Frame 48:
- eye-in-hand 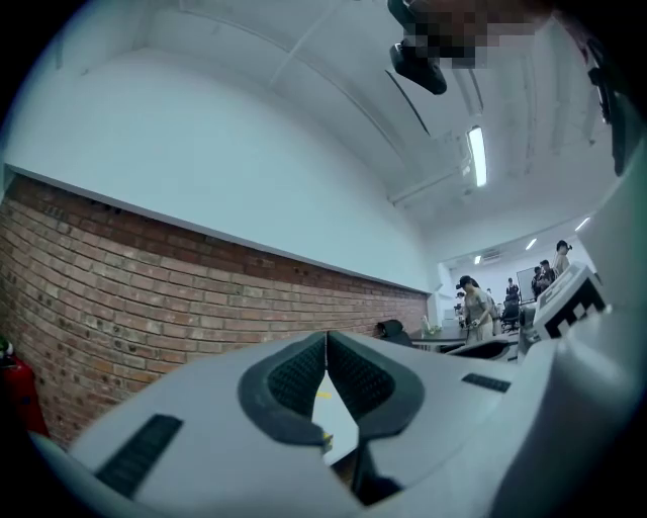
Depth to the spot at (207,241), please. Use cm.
Roughly 66 cm
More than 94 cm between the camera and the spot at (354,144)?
Yes
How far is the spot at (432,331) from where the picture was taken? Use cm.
Roughly 167 cm
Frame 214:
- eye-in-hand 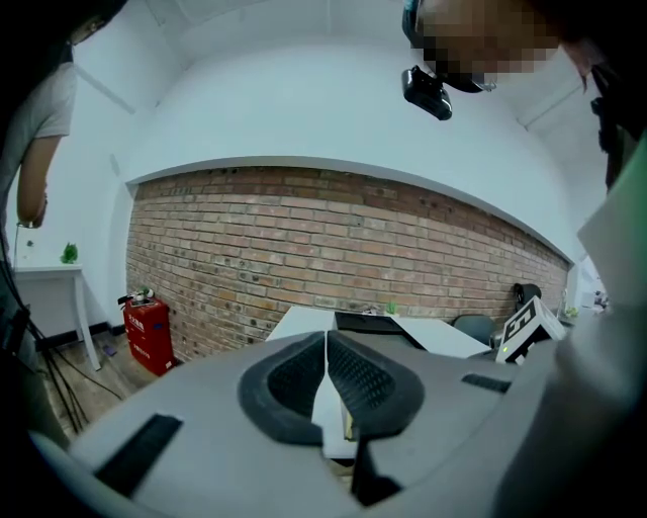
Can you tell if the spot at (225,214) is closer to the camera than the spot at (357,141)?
No
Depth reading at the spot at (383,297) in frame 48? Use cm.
Roughly 161 cm
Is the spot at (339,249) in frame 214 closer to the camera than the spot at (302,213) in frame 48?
Yes
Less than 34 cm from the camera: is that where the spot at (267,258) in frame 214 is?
No
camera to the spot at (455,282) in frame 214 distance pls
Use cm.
Roughly 69 cm
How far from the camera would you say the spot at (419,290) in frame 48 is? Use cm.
Roughly 225 cm
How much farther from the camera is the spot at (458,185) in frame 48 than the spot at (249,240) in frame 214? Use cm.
138 cm
